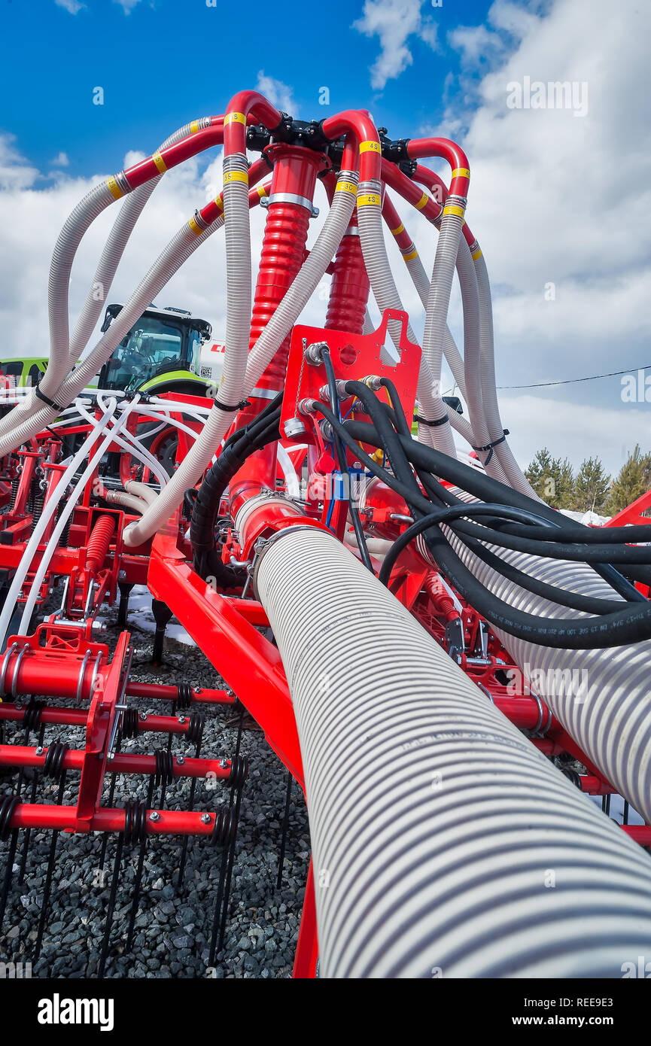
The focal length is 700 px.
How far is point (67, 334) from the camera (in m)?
2.390
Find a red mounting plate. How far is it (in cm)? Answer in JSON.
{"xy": [350, 365], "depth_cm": 156.7}
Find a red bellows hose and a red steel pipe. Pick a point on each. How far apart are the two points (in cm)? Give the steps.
Red bellows hose: pixel (284, 243), depth ~ 215.8 cm
Red steel pipe: pixel (110, 819), depth ~ 143.6 cm
Difference in the image plane ~ 150.1 cm
Depth difference = 215.8 - 143.6 = 72.2 cm
Straight-line distance = sqrt(difference in the image plane**2 + depth difference**2) = sqrt(150.1**2 + 72.2**2) = 166.6 cm
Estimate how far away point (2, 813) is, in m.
1.389
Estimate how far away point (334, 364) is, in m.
1.549
